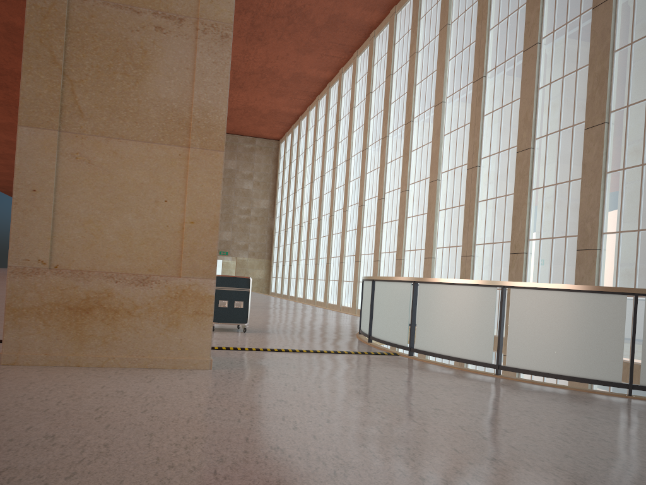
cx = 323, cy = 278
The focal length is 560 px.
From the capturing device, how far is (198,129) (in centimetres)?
891

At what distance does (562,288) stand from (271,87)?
40.8 meters

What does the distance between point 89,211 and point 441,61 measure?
21.0m

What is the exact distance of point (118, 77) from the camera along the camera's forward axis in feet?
28.2

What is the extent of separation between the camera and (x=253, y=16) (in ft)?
111

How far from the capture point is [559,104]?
1751 centimetres

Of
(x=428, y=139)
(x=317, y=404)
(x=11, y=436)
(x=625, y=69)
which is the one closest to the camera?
(x=11, y=436)

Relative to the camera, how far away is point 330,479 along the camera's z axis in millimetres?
4334

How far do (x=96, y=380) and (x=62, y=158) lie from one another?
3.42 m

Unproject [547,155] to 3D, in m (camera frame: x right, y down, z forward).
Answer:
(7.21, -3.99, 17.95)

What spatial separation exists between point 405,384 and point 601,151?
10.6 m

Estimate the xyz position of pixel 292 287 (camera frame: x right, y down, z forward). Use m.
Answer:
(-2.90, 0.75, 52.85)

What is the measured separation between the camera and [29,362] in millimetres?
8266

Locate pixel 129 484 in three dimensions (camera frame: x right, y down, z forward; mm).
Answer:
(-1372, 1457, 3961)

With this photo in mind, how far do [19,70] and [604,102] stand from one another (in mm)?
46744

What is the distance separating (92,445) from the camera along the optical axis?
4.78 meters

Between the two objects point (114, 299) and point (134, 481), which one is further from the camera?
point (114, 299)

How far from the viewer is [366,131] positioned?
114 ft

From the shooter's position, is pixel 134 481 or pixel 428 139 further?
pixel 428 139

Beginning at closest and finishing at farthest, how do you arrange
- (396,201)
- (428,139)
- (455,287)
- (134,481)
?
(134,481) → (455,287) → (428,139) → (396,201)

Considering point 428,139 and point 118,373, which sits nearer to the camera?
point 118,373

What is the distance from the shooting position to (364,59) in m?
36.5

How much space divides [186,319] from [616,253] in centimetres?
1175
